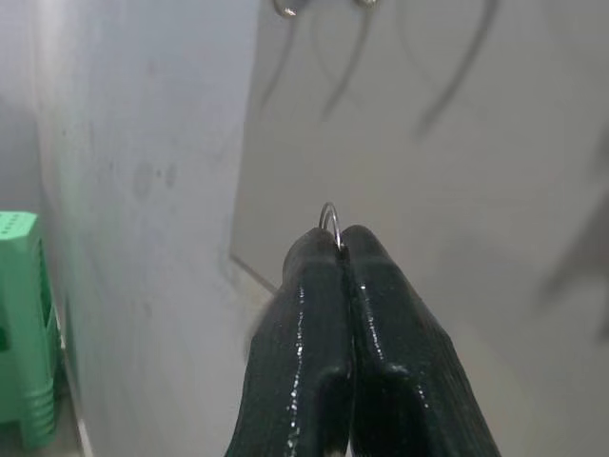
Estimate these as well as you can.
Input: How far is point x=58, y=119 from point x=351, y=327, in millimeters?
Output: 1272 millimeters or so.
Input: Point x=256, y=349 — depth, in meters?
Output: Estimated at 0.064 meters.
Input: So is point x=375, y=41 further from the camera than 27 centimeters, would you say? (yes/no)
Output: No
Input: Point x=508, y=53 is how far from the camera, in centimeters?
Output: Roughly 13.6 centimeters from the viewpoint.
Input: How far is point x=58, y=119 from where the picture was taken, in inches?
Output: Its depth is about 42.5 inches.
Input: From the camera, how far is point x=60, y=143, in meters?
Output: The camera is 1.073 meters from point x=60, y=143.
